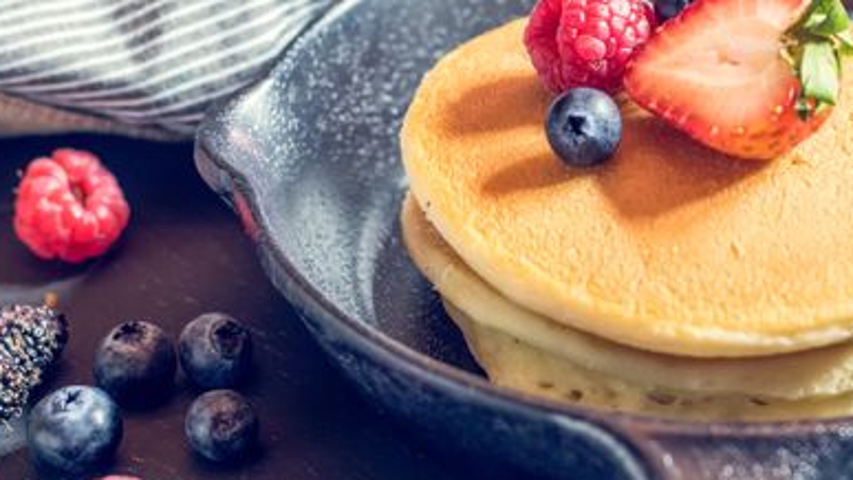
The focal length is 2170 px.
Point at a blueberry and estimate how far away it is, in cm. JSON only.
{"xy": [73, 430], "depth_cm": 35.9}
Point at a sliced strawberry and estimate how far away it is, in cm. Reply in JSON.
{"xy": [746, 64], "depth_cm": 34.6}
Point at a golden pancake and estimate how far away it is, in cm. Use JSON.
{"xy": [732, 216], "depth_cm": 35.0}
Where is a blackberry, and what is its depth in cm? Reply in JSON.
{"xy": [20, 335], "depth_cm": 38.1}
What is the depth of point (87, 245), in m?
0.41
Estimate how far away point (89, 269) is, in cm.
41.6
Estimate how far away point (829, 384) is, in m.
0.34
